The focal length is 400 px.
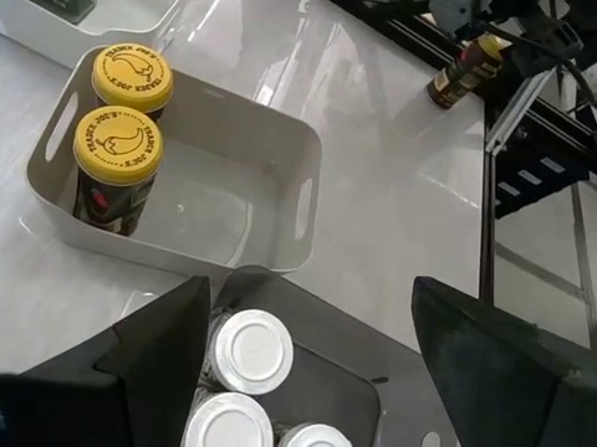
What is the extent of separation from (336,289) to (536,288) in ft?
6.106

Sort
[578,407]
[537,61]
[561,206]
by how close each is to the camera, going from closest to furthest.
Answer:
1. [578,407]
2. [537,61]
3. [561,206]

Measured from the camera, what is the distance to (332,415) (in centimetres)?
33.5

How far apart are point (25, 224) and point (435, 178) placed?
0.448 metres

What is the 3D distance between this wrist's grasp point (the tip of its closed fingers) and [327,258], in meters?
0.289

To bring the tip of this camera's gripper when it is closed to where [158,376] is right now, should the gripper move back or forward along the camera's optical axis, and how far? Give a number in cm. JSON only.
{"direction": "back", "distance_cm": 4.0}

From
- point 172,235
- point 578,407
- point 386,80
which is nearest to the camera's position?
point 578,407

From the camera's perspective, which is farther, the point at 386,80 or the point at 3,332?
the point at 386,80

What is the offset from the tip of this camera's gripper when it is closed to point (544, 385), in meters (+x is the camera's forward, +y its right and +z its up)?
(-0.047, 0.033, -0.005)

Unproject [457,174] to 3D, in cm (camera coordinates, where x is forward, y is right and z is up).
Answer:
(54.5, 21.0, 6.5)

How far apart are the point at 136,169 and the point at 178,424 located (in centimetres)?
17.7

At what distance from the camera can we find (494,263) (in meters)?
0.505

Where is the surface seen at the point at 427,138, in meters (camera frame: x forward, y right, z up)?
(0.548, 0.171, 0.114)

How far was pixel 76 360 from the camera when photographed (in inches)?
2.37

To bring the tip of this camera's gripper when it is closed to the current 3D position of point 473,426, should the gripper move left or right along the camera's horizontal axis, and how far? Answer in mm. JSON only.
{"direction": "right", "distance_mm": 30}

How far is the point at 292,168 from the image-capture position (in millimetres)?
370

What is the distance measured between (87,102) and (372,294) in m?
0.302

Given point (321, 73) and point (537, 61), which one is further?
point (321, 73)

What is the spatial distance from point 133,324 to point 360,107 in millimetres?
480

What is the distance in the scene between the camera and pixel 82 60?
27.0 cm

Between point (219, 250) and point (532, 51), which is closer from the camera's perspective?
point (219, 250)

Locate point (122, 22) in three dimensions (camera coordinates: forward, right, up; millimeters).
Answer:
(397, -178, 203)

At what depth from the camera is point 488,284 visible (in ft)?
1.579

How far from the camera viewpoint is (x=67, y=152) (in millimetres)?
282

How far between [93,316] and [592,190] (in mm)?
2956

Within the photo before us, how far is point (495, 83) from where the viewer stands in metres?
0.628

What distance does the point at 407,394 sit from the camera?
33.3cm
